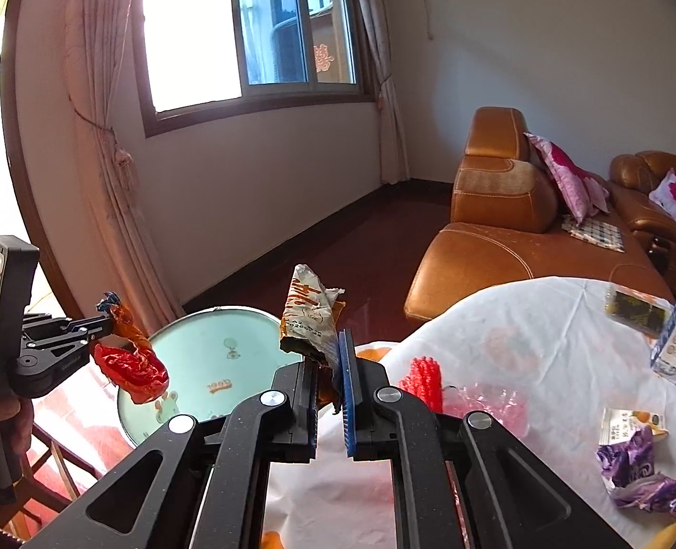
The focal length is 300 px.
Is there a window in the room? Yes, there is a window in the room.
From the camera's viewpoint, is the spot @ <214, 350> closer in than the wrapper @ <132, 364>? No
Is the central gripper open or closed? Closed on a wrapper
Judging from the image, how far is the brown leather sofa @ <496, 240> from the spot @ <520, 317> in inches? Digits only. 28.0
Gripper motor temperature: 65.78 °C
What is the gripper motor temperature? The gripper motor temperature is 65.78 °C.
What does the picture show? A gripper holds a crumpled wrapper near a table with a white cover, in a room with brown leather seating and a curtained window.
